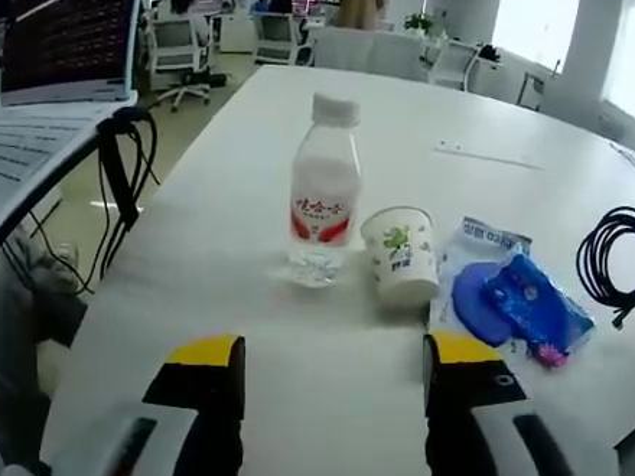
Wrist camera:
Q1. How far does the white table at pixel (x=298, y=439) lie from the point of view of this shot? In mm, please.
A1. 182 millimetres

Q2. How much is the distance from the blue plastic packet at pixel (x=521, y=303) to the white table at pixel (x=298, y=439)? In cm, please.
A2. 24.3 centimetres

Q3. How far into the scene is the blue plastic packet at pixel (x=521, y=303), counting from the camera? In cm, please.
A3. 25.5 centimetres

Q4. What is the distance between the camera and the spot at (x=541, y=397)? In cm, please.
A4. 19.4 centimetres

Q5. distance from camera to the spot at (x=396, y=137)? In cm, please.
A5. 55.7 centimetres

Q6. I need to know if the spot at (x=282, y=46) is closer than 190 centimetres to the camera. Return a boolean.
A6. false

